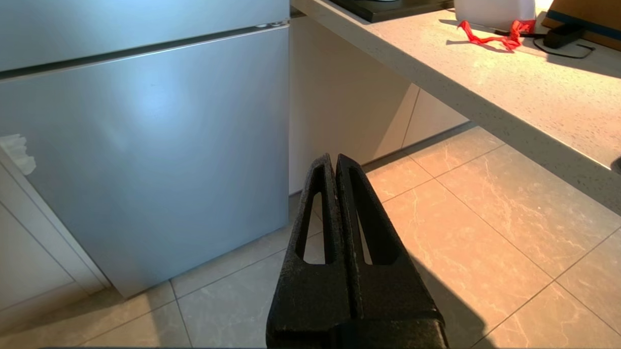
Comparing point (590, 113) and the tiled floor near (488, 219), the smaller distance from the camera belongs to point (590, 113).
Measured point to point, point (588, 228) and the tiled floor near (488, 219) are forty-one centimetres apart.
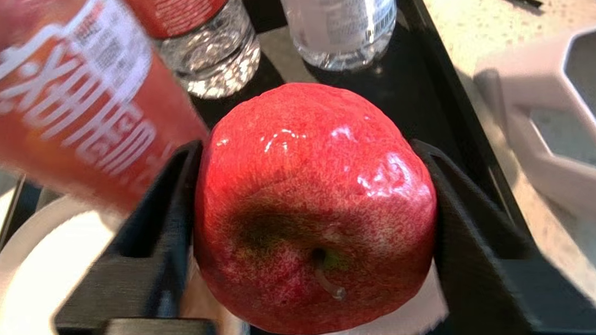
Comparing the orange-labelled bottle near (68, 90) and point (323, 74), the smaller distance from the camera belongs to the orange-labelled bottle near (68, 90).
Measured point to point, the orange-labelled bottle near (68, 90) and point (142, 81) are three centimetres apart.
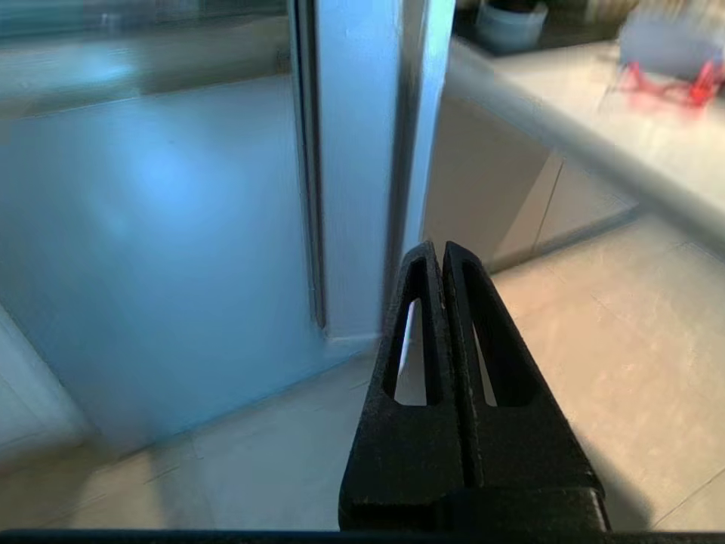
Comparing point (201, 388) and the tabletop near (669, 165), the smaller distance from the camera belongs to the tabletop near (669, 165).
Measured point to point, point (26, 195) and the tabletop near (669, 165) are seventy-seven centimetres apart.
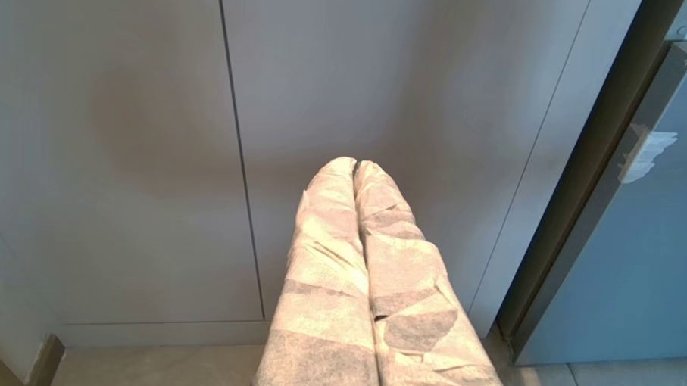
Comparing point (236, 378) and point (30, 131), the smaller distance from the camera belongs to point (30, 131).
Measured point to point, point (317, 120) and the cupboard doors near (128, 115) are twenty-seven centimetres apart.
